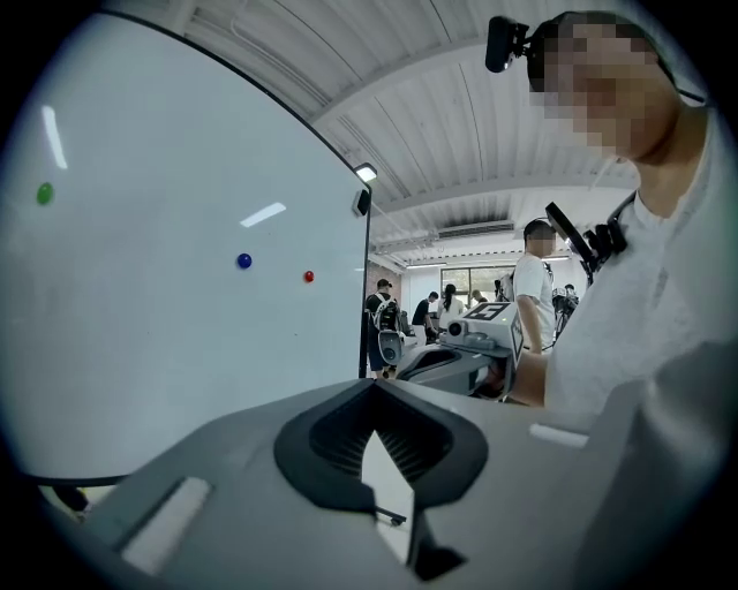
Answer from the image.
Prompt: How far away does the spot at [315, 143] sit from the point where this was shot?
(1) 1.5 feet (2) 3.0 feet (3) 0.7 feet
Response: 1

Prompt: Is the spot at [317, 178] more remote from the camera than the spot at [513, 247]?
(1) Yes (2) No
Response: 2

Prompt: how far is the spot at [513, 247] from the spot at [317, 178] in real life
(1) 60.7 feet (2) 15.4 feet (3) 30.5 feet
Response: 2

